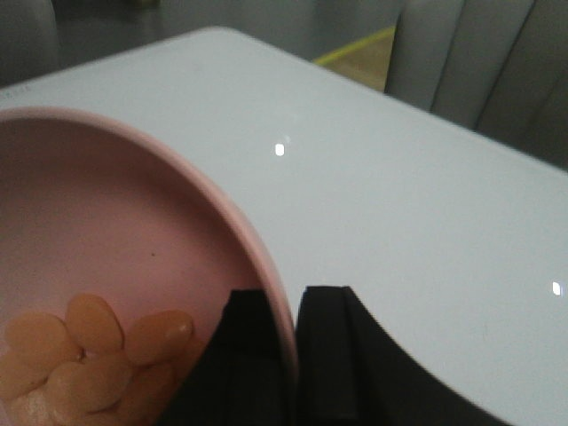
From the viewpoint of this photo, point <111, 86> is 62 centimeters away.
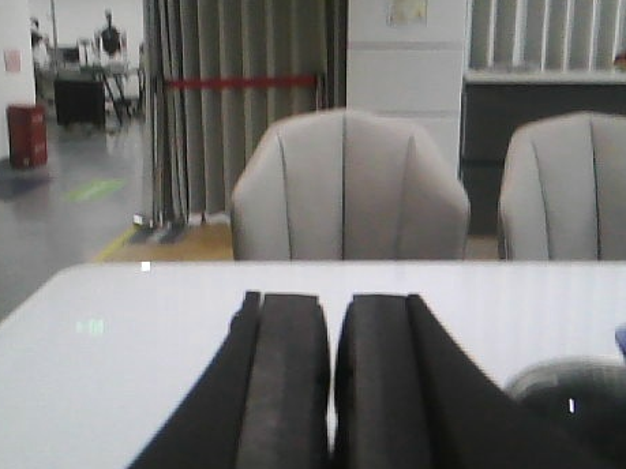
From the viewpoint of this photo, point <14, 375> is 63 centimeters away.
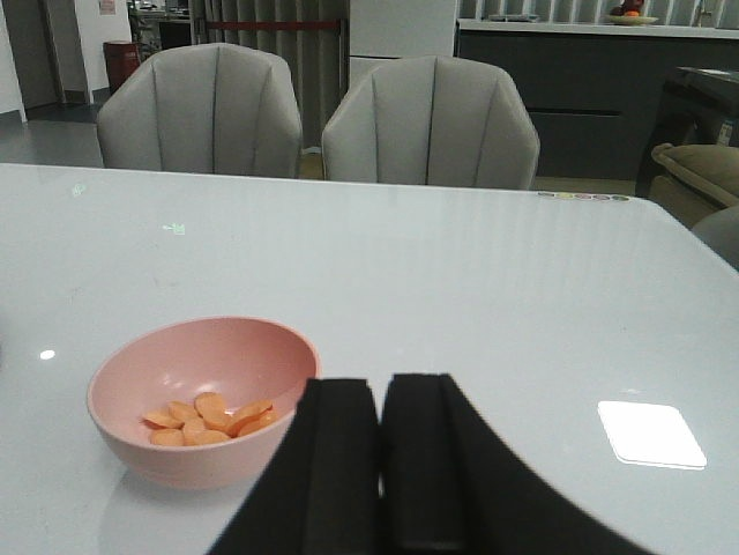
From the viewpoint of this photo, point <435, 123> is 131 centimeters away.
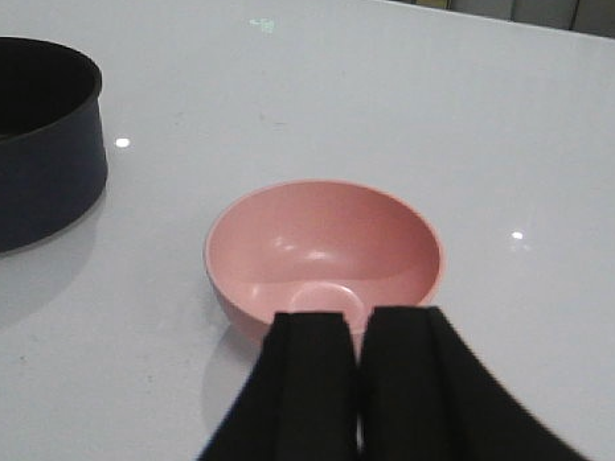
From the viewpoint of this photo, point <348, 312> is 39 centimeters away.
